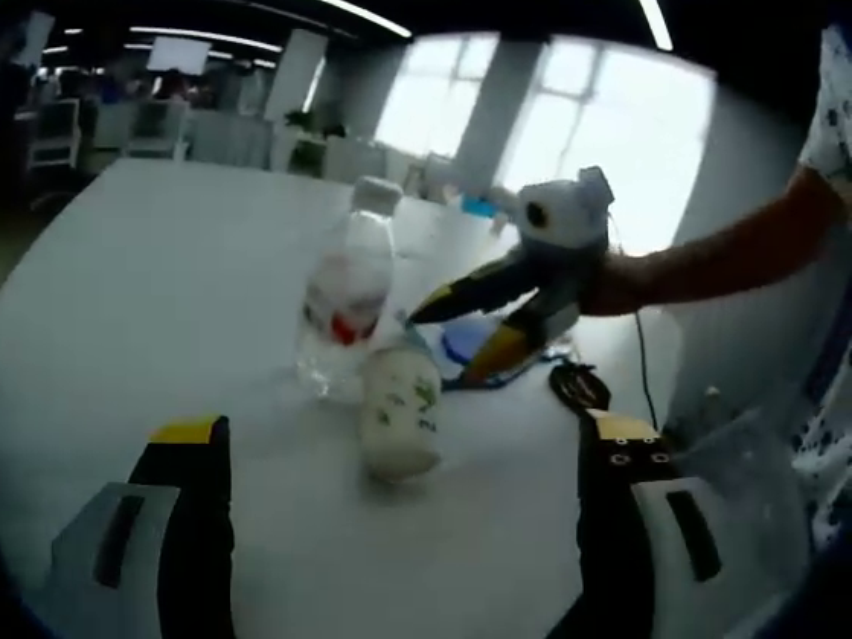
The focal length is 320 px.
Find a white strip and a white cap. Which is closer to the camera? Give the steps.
White strip: pixel (375, 20), depth ≈ 335.4 cm
White cap: pixel (375, 195), depth ≈ 20.2 cm
Depths: 20.2 < 335.4
Closer: white cap
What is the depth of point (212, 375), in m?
0.231
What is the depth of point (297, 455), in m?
0.200
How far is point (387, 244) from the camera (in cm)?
22.2
